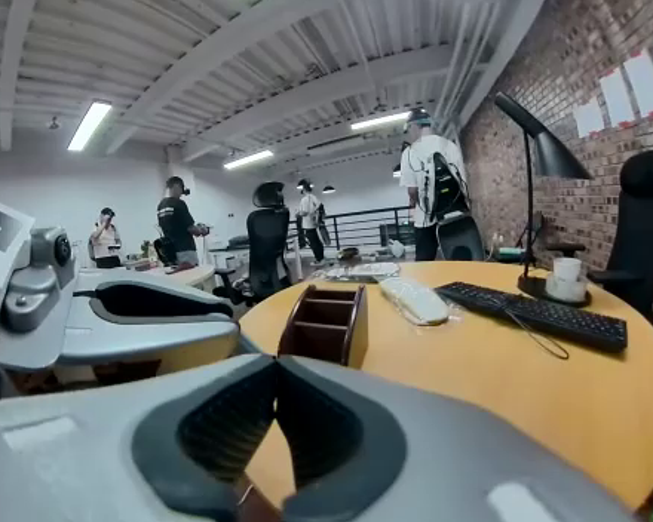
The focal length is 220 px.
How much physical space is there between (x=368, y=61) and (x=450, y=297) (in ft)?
11.273

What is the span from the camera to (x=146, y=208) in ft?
10.481

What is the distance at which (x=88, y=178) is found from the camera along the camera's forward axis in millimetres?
2156

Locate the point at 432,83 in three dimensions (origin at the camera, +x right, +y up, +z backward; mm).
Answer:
(1985, 2974, -3187)

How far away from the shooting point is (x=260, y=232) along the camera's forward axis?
1452mm

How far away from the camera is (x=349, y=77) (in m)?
2.639

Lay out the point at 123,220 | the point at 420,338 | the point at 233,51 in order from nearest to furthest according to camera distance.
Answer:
the point at 420,338 → the point at 233,51 → the point at 123,220

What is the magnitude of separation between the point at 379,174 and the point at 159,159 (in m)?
4.640

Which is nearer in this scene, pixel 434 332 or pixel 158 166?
pixel 434 332

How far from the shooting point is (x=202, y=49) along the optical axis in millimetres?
1467

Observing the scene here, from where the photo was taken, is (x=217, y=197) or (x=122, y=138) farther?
(x=217, y=197)

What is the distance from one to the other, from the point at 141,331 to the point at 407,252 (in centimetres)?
505.3

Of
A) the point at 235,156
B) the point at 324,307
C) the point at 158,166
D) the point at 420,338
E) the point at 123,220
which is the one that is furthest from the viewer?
the point at 235,156

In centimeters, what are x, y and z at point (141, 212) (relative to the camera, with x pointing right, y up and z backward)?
(-329.4, 85.4, -311.6)

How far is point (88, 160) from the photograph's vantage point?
211.0 cm

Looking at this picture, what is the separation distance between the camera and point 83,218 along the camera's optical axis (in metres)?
2.164

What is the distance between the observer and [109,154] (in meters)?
2.424

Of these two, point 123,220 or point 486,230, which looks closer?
point 123,220

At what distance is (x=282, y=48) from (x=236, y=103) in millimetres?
1311

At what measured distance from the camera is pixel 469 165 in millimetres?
3872

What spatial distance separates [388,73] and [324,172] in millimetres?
2703

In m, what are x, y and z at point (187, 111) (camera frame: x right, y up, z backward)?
(-2.092, 2.378, -2.644)

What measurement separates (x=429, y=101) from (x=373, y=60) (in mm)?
2045
